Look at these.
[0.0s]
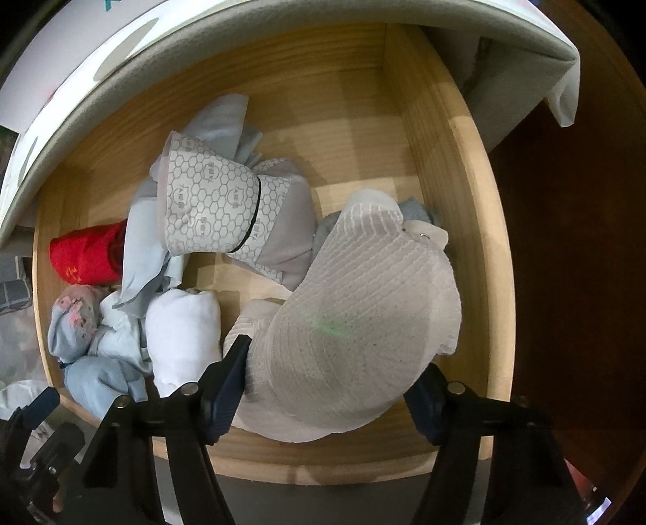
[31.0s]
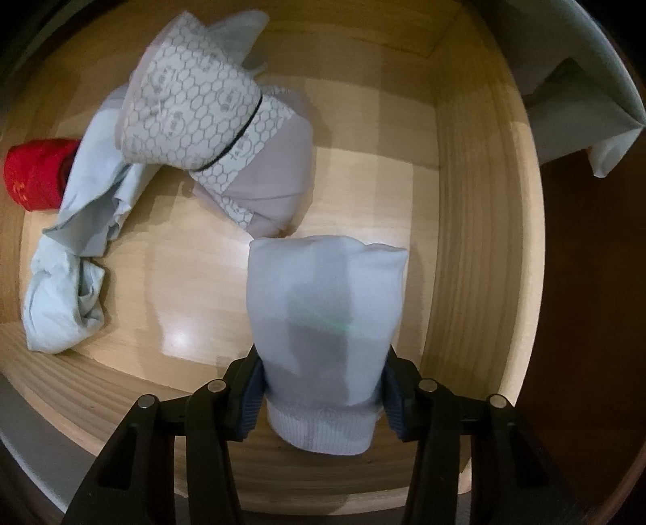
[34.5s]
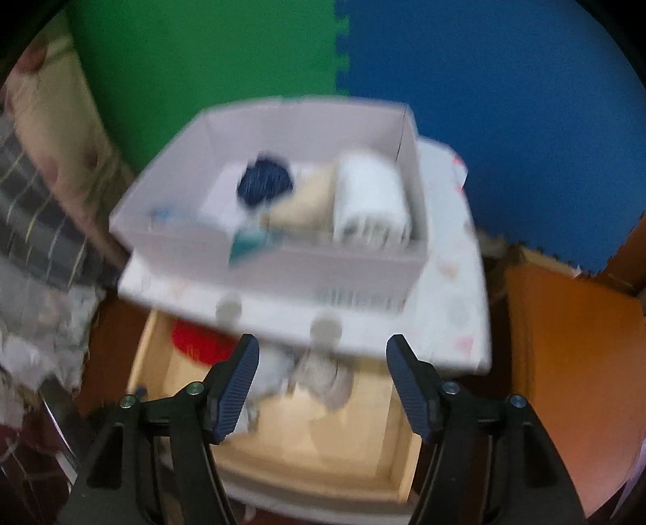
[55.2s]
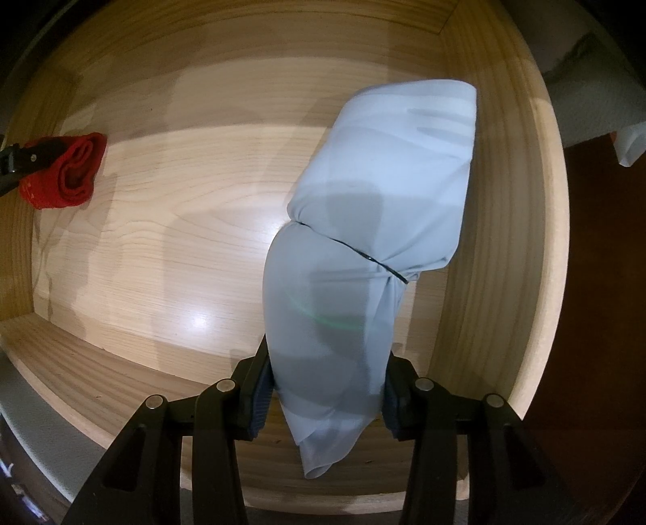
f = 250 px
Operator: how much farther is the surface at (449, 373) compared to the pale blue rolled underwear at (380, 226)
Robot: about 0.034 meters
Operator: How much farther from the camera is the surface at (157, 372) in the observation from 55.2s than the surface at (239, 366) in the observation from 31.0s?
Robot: 0.031 meters
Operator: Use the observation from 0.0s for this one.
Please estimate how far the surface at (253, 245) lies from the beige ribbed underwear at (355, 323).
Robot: about 0.073 meters
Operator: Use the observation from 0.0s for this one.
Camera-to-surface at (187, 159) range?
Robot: about 0.093 meters
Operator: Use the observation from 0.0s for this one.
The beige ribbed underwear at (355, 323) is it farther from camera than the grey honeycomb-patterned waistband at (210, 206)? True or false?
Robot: false
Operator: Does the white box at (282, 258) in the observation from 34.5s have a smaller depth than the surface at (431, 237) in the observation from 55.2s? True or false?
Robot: false
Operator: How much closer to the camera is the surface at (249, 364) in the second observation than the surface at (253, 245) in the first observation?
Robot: 0.033 meters
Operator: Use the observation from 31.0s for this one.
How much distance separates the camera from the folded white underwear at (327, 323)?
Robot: about 0.088 meters
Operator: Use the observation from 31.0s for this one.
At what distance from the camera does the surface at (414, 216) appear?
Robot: about 0.143 meters
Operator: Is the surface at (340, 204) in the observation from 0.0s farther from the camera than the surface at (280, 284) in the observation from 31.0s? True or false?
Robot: true
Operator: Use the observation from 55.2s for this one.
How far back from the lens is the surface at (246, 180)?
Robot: about 0.108 meters
